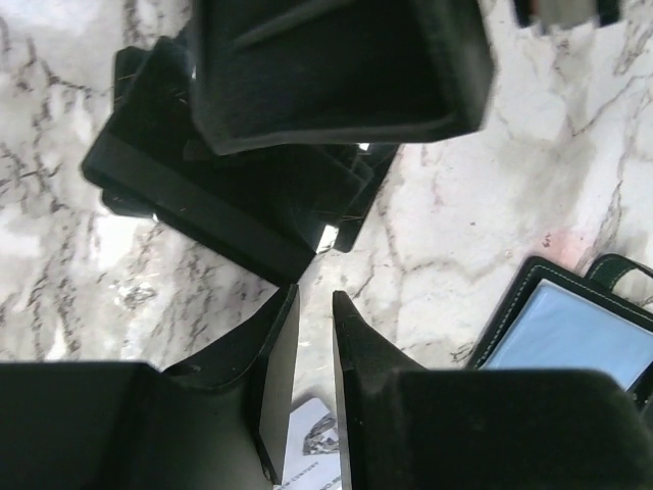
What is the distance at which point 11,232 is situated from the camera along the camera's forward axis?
137mm

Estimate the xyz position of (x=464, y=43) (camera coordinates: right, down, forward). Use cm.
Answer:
(1.8, -2.8, 5.4)

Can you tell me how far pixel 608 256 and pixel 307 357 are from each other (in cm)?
16.0

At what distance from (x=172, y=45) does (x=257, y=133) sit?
0.059m

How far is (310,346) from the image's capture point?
179mm

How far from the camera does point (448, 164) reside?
171mm

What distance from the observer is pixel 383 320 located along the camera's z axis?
7.27 inches

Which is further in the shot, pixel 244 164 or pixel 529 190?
pixel 529 190

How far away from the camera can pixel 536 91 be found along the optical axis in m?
0.171

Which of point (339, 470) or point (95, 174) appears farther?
point (95, 174)

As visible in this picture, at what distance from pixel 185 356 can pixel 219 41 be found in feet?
0.411

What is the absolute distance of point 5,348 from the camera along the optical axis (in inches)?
5.79

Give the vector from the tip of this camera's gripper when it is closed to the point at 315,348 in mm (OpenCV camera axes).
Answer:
(0, 26, 31)

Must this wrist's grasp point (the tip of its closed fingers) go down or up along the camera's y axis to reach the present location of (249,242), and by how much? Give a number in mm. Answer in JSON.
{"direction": "up", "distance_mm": 22}

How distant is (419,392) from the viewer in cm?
3.2

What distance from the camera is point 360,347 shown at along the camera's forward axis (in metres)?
0.088

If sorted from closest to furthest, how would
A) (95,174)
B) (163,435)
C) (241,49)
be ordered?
(163,435) < (241,49) < (95,174)

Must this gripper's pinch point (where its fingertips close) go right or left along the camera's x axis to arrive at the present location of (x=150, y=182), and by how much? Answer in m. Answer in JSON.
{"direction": "left", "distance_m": 0.056}

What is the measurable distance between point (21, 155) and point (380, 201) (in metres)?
0.129

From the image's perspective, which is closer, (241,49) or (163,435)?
(163,435)

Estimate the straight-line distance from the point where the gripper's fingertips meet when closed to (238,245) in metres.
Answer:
0.035

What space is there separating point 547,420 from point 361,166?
0.448ft

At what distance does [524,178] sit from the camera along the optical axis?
18.2 centimetres

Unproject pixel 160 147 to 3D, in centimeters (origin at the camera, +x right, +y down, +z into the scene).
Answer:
(-5.8, -3.5, 13.6)

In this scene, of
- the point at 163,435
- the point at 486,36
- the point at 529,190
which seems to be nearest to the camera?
the point at 163,435

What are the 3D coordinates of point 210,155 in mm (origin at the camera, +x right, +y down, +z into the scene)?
(-42, -33, 141)

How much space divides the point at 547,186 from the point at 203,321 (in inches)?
6.56
